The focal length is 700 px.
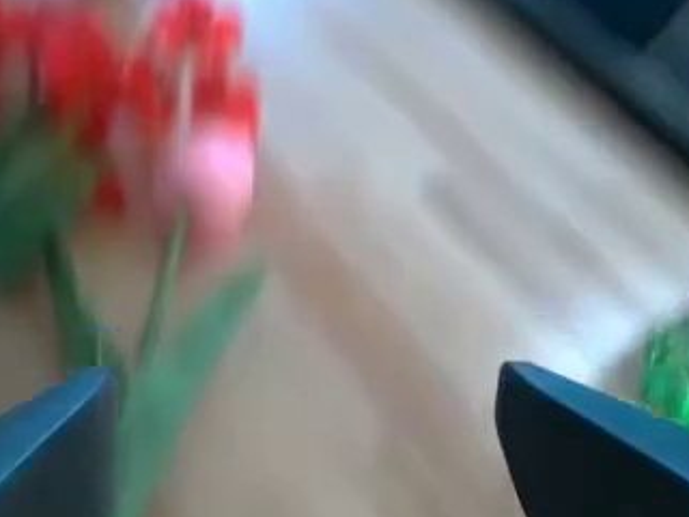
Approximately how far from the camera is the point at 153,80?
0.742ft

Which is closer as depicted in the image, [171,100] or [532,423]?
[532,423]

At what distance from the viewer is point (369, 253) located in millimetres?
275

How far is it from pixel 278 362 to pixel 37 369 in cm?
7.5

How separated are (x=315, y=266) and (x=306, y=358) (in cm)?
4.1

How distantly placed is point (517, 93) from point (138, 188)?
25.4 cm

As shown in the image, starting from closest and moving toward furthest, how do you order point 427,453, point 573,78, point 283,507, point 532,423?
point 532,423 → point 283,507 → point 427,453 → point 573,78

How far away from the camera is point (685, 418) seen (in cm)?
27.7

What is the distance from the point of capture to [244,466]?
19.8cm

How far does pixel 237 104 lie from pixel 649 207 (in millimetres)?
239

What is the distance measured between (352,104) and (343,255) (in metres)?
0.097

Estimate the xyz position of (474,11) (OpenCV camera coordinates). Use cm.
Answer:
(8.0, -15.5, 45.6)

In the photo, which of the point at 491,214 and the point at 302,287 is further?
the point at 491,214

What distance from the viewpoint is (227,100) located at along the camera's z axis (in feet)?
0.810

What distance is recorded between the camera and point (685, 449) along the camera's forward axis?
79mm

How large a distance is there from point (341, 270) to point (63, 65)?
12.0 cm

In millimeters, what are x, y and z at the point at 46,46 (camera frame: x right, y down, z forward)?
(-95, -68, 213)

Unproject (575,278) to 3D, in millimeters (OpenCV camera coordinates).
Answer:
(99, 9, 320)

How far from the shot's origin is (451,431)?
0.237 meters

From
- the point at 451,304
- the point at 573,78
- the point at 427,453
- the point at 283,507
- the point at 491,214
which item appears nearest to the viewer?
the point at 283,507

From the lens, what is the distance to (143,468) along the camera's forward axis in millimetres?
182

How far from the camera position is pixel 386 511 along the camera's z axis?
0.208 meters
